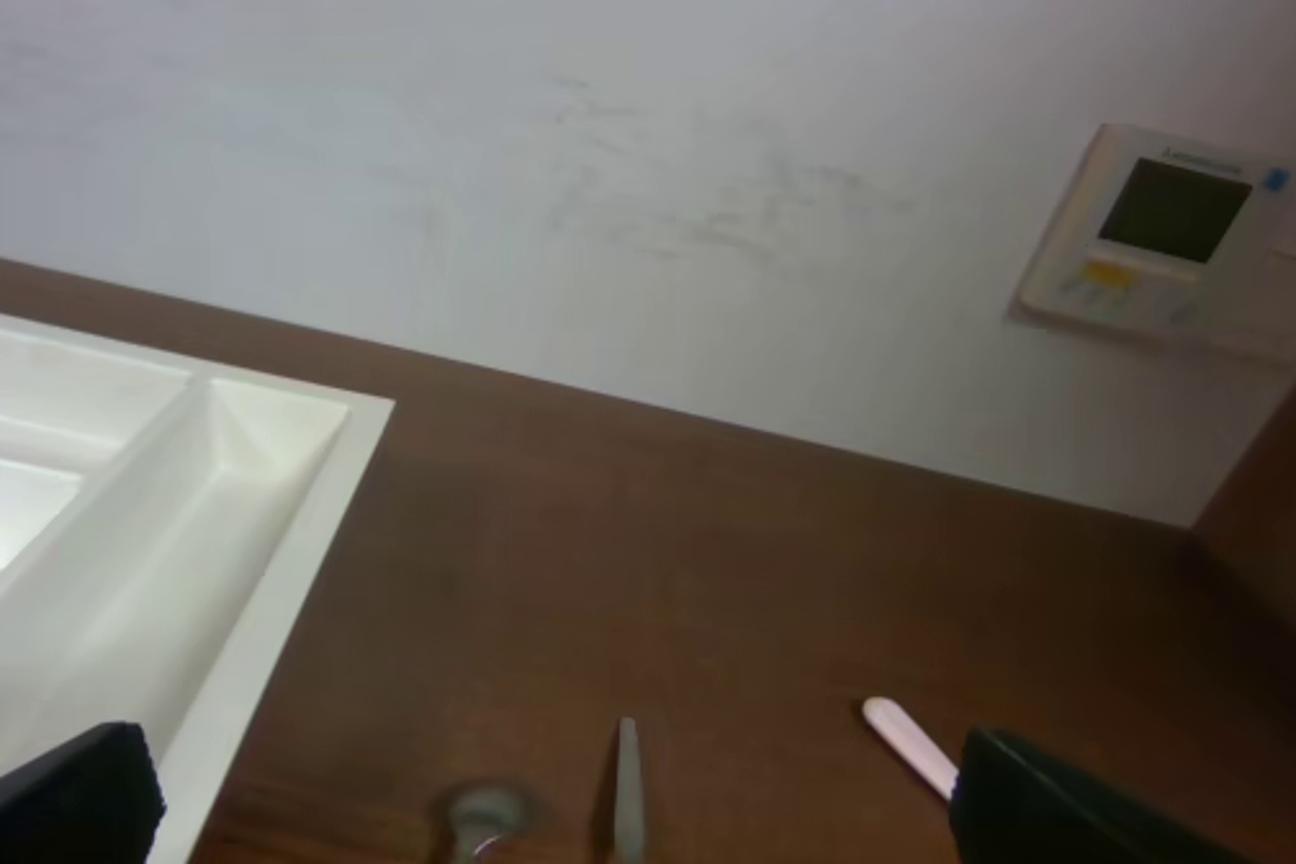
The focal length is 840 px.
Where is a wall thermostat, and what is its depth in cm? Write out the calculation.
Position in the image: (1155, 248)
Endpoints: (1136, 329), (1182, 139)
Size in pixels = √((1182 - 1136)² + (329 - 139)²) = 195 px
Physical size ≈ 12.6 cm
Distance = focal length × physical size / size in pixels = 840 × 12.6 / 195 = 54.3 cm
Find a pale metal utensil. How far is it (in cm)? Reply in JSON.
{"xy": [631, 780], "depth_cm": 31.8}
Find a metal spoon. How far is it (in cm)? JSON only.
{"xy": [492, 808], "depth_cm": 29.3}
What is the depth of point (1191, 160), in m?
0.533
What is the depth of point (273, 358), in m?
0.565
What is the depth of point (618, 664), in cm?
37.4
